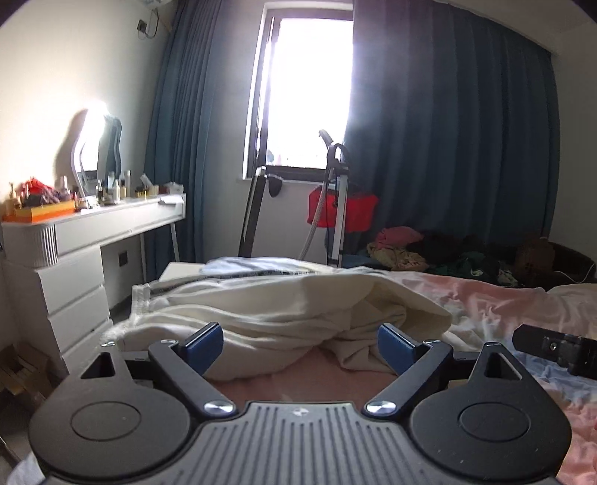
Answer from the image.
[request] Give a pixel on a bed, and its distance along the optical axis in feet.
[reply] x=503, y=309, 2.0 ft
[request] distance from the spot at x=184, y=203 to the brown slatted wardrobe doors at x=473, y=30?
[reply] I'd need a view that shows the brown slatted wardrobe doors, and this one doesn't.
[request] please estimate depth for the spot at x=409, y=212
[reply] Roughly 5.6 ft from the viewpoint.
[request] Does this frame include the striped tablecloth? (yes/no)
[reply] no
